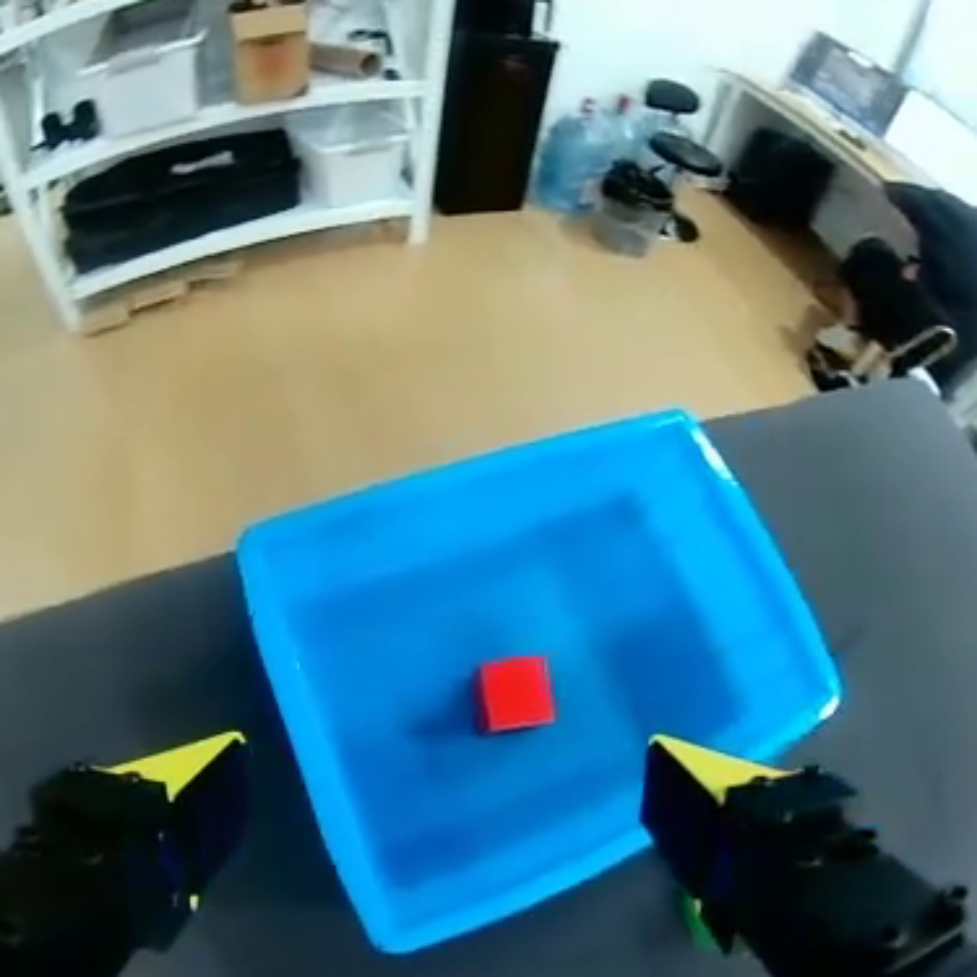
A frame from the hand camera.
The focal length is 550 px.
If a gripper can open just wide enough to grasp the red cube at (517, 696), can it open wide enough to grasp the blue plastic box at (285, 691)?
No
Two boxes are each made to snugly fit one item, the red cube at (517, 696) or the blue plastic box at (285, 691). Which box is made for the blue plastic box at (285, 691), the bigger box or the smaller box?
The bigger box
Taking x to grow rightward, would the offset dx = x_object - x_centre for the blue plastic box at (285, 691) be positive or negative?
Negative
